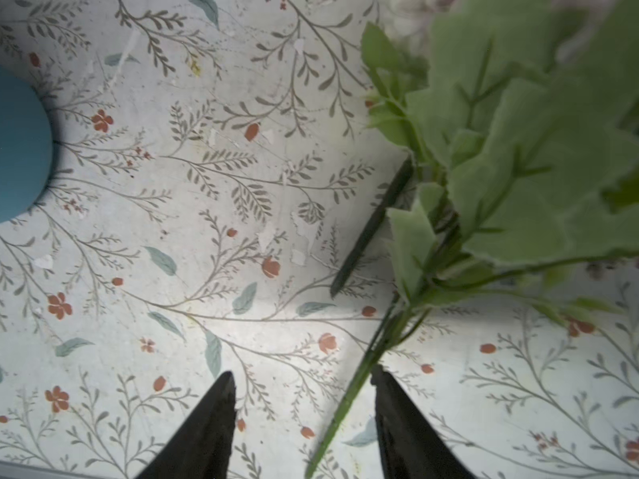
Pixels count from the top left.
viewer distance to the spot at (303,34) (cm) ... 16
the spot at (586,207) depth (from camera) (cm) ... 7
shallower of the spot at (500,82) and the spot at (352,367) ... spot at (500,82)
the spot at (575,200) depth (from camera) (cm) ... 7
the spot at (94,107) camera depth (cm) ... 17
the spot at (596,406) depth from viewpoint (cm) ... 16
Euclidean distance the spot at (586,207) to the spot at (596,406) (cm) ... 16
